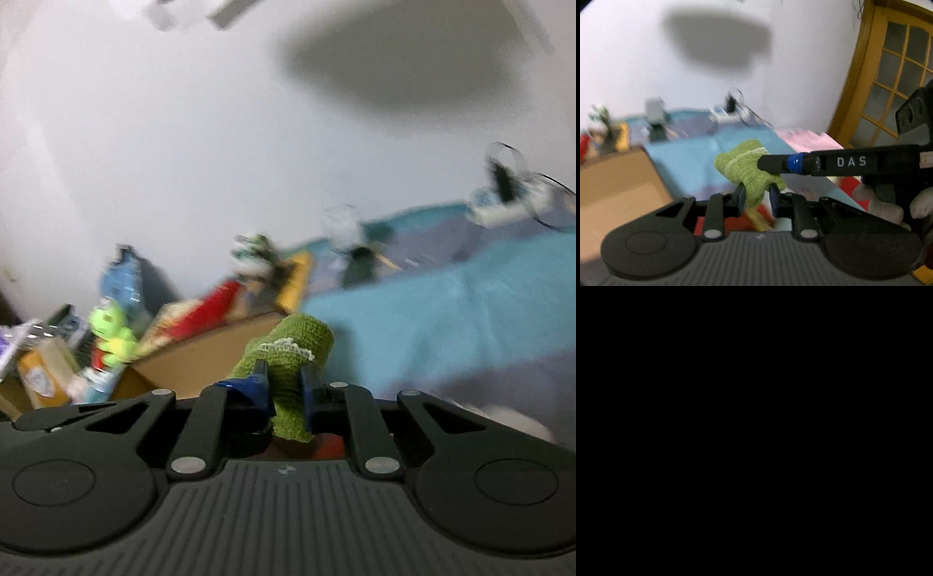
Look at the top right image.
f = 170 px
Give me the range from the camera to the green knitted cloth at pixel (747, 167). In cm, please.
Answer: Maybe 14.5 centimetres.
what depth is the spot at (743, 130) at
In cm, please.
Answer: The spot at (743, 130) sits about 63.1 centimetres away.
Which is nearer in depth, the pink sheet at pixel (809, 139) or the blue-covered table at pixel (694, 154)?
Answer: Going with the blue-covered table.
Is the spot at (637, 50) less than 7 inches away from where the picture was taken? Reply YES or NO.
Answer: NO
